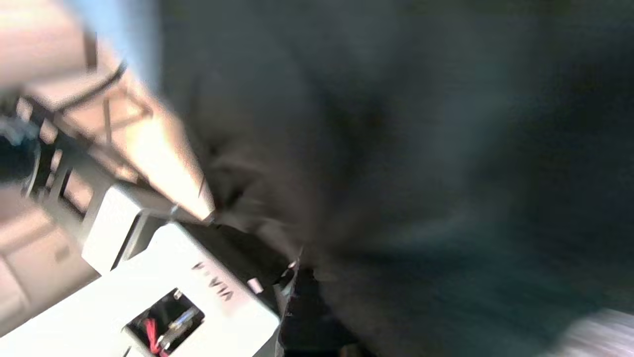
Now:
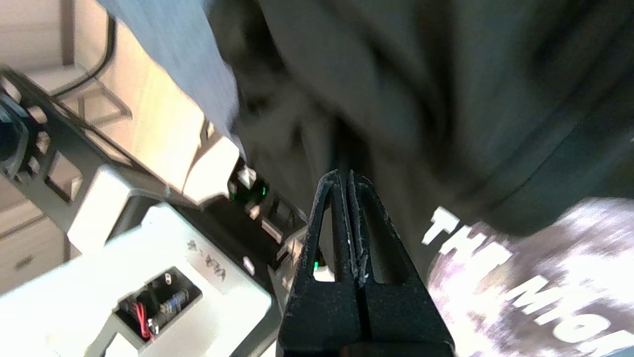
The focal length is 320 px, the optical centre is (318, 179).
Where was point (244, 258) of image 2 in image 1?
[252, 280]
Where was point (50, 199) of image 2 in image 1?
[65, 214]
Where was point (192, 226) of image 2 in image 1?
[200, 245]
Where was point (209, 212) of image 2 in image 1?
[216, 230]
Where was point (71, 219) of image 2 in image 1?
[85, 235]
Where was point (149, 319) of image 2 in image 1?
[160, 336]
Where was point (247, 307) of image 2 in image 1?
[254, 327]
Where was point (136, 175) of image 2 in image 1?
[144, 194]
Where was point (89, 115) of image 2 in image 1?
[113, 116]
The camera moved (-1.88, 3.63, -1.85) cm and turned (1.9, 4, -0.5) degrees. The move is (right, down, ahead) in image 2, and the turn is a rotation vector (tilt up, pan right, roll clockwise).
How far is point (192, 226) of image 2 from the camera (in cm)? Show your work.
Match in image 1: (200, 245)
Lens distortion: small
Corrected for the turn = (200, 245) rotated by (-1.9, -4, 0.5) degrees = (172, 257)
Shift in y = 257 - 226 = 31 px
Pixels from centre = 257 - 179 = 78 px
Depth = (focal length * move down - pixels from centre * move ahead) / shift = (320 * 3.63 - 78 * (-1.85)) / 31 = (1161.6 - (-144.3)) / 31 = 1305.9 / 31 = 42.1 cm
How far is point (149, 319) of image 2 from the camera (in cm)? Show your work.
Match in image 1: (160, 336)
Lens distortion: small
Corrected for the turn = (160, 336) rotated by (-1.9, -4, 0.5) degrees = (127, 354)
Shift in y = 354 - 319 = 35 px
Pixels from centre = 354 - 179 = 175 px
Depth = (focal length * move down - pixels from centre * move ahead) / shift = (320 * 3.63 - 175 * (-1.85)) / 35 = (1161.6 - (-323.75)) / 35 = 1485.35 / 35 = 42.4 cm
